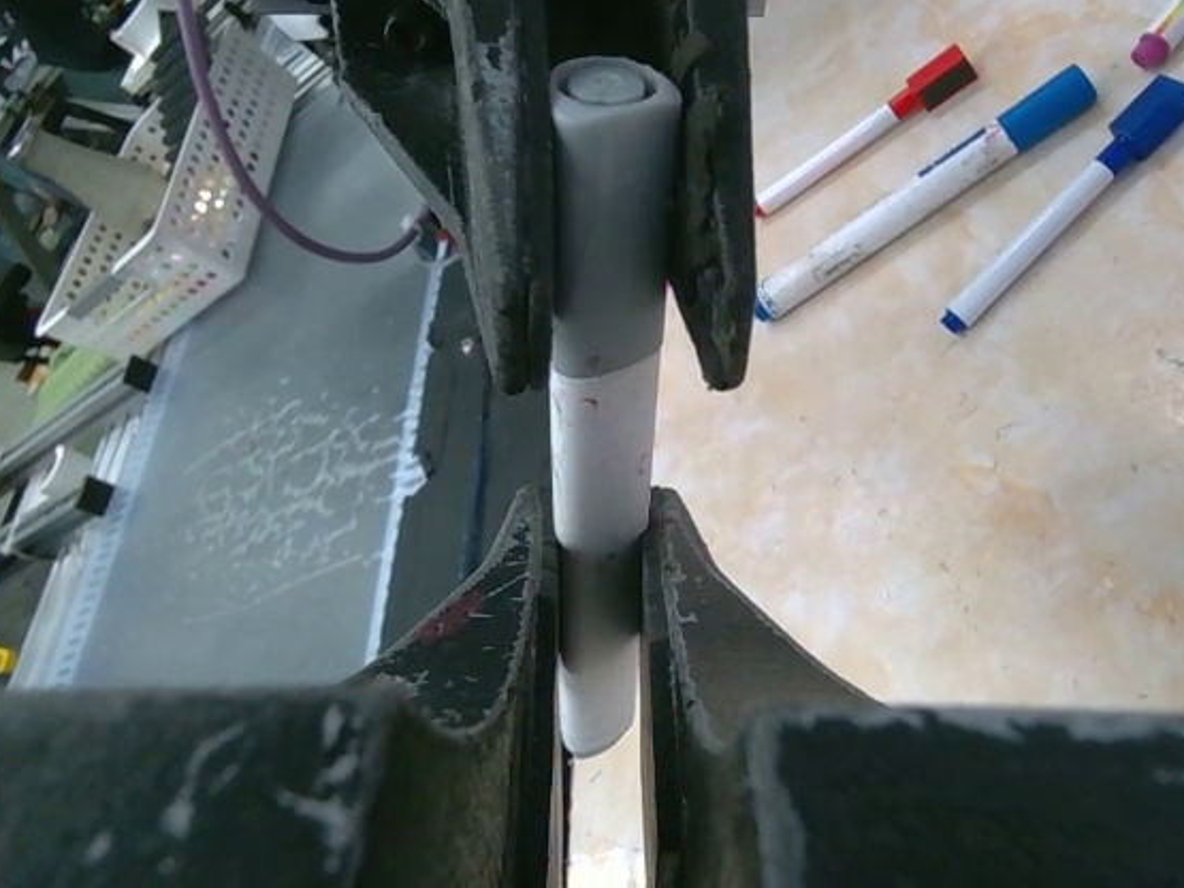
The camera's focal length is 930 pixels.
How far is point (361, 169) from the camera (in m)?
0.727
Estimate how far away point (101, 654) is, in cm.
63.5
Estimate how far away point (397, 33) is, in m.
0.130
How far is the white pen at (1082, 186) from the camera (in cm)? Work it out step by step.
Actual size ~ 10.4 cm
Edge pixels: (944, 325), (1183, 85)
Size in the image = sqrt((1183 - 944)**2 + (325 - 85)**2) = 339 px
Depth = focal length * actual size / size in the image = 930 * 10.4 / 339 = 28.5 cm
